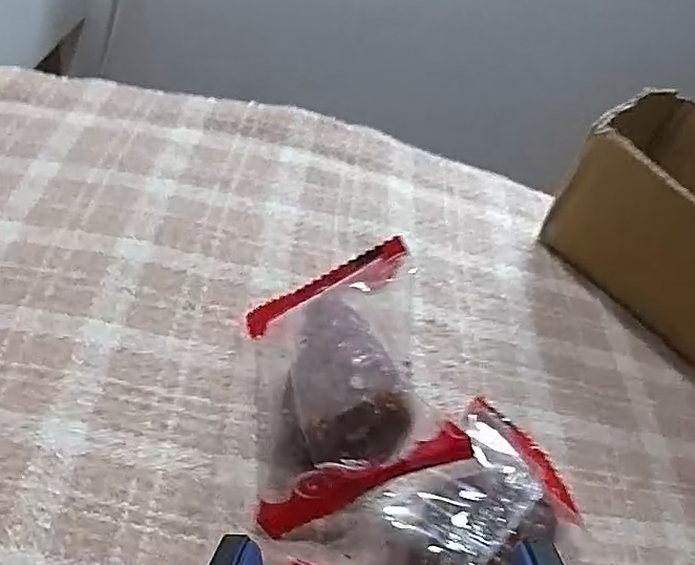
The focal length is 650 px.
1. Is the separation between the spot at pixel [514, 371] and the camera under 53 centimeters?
yep
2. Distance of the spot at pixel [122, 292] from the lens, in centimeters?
19.6 centimeters
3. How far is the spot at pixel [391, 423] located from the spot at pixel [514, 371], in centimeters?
8.5 centimeters
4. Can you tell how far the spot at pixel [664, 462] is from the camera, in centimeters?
20.8 centimeters
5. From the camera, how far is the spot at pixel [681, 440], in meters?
0.220 meters
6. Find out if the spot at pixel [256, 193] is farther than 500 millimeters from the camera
nope
